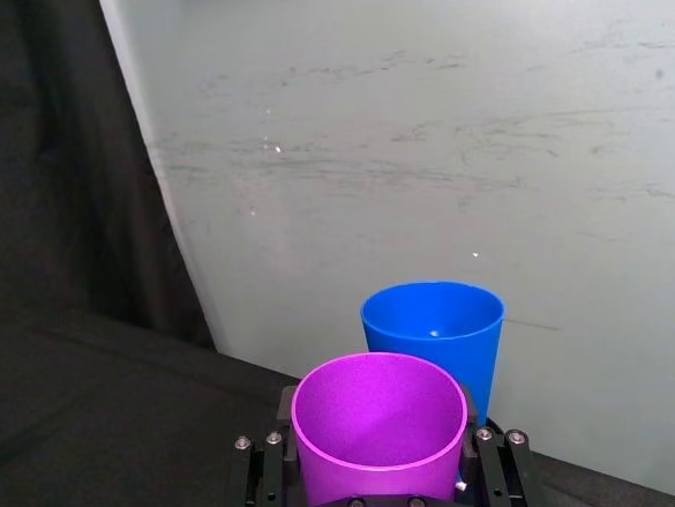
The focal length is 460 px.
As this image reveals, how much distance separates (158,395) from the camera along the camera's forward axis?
462 millimetres

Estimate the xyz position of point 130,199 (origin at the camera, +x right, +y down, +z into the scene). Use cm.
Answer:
(-37.1, -9.7, 81.6)

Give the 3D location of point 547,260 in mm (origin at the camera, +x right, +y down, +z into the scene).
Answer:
(254, 8, 547)

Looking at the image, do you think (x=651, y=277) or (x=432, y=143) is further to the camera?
(x=432, y=143)

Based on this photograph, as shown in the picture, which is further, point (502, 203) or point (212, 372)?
point (502, 203)

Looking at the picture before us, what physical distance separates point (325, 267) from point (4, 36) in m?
0.572

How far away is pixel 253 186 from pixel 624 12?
571 millimetres

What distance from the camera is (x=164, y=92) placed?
32.83 inches

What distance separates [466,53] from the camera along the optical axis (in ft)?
1.687

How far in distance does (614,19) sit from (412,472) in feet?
1.593

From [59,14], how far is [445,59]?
1.923 ft

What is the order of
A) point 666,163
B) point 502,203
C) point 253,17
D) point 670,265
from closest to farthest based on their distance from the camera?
point 666,163 < point 670,265 < point 502,203 < point 253,17

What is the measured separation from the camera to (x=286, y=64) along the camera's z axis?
2.167 ft

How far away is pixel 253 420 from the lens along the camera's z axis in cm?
41.0

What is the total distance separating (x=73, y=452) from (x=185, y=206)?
1.969 feet

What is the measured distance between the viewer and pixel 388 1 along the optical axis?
544mm

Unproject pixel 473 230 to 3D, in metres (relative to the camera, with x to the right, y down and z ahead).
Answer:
(0.176, -0.030, 0.588)

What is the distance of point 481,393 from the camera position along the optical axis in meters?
0.203

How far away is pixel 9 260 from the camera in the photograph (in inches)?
27.02

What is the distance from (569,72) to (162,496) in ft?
1.770

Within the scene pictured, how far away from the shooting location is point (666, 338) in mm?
503

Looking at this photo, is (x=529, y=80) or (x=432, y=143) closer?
(x=529, y=80)

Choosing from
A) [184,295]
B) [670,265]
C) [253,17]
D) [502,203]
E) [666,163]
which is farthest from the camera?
[184,295]
